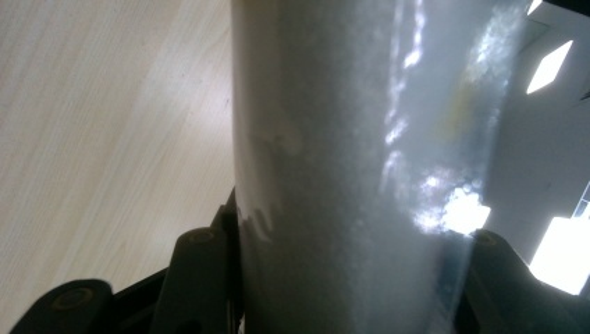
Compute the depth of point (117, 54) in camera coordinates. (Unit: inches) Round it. 8 inches
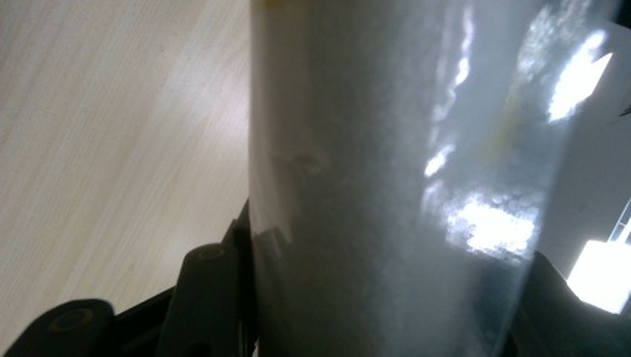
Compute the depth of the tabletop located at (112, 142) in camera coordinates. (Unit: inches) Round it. 8 inches
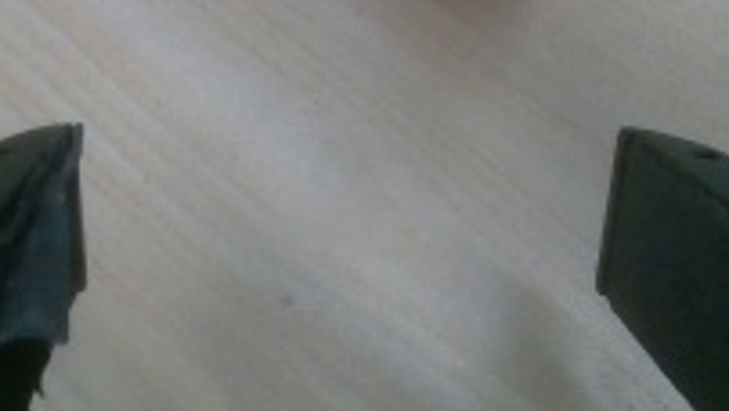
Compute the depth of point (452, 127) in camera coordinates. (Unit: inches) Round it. 6 inches
